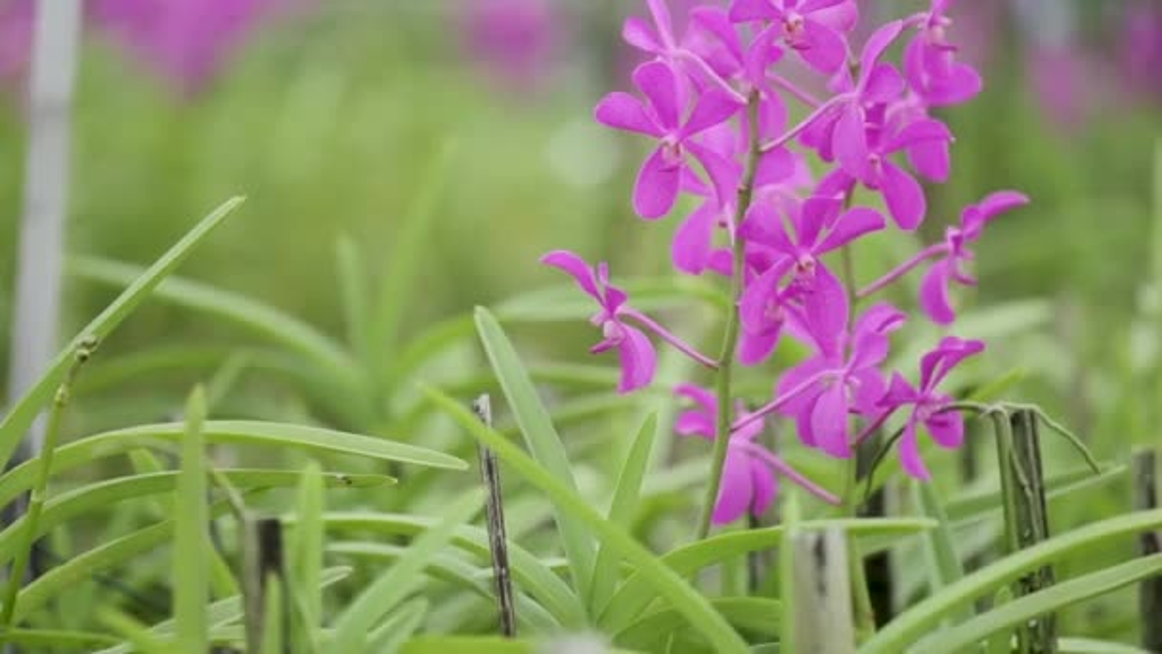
The camera sees the purple orchid flower near x=801, y=268 at a depth of 84 cm.
The distance separating the green leaf near x=732, y=549 and the purple petal near x=826, y=310 is roughly 10 cm.
From the viewpoint of this photo, the purple petal near x=826, y=310 is 85 cm away.
Looking through the camera, the orchid stem near x=732, y=329 is about 85 cm away.
The depth of the purple blossom on thin stalk near x=616, y=324 is 86 cm.
The distance between the camera and the green leaf near x=732, y=549 comes out to 85 cm.
The segment joining the purple blossom on thin stalk near x=616, y=324 and the orchid stem near x=732, y=329 has a length of 5 cm.
The depth of pixel x=786, y=239 is 83 cm.
